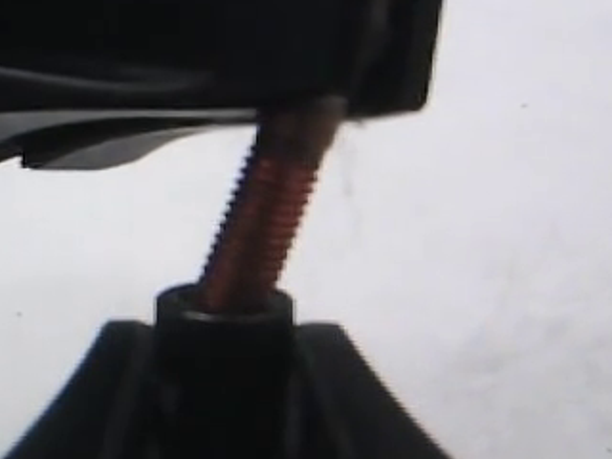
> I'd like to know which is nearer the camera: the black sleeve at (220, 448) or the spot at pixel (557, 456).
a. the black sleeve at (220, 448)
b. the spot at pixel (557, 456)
a.
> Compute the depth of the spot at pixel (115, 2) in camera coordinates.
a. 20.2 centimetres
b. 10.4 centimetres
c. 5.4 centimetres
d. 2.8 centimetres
b.
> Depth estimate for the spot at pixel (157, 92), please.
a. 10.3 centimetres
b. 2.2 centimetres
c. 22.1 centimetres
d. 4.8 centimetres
a.
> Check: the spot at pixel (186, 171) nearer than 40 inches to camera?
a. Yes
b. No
a.
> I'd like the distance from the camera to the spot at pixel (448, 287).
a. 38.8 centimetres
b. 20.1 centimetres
a.
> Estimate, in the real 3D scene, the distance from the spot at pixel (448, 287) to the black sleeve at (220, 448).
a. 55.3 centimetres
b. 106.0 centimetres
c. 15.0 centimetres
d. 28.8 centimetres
d.
